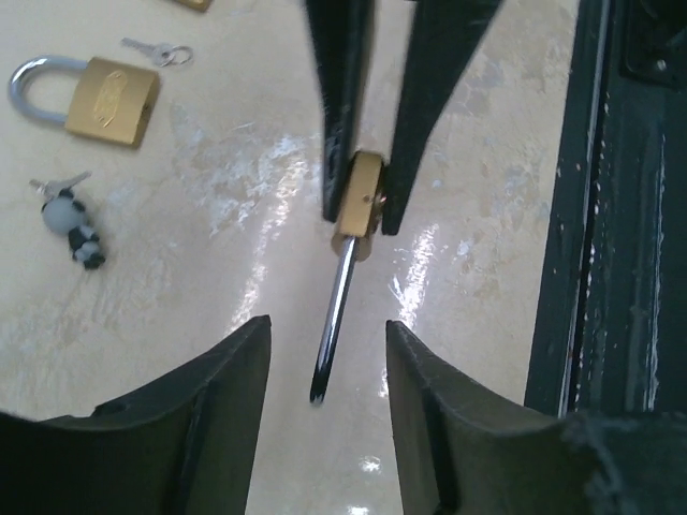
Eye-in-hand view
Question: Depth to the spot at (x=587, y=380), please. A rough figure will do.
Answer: 335 millimetres, roughly.

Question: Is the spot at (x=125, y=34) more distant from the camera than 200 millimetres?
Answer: Yes.

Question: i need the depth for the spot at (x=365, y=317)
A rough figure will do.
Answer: Roughly 321 millimetres from the viewpoint.

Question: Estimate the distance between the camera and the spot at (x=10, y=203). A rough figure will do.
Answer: Depth: 299 millimetres.

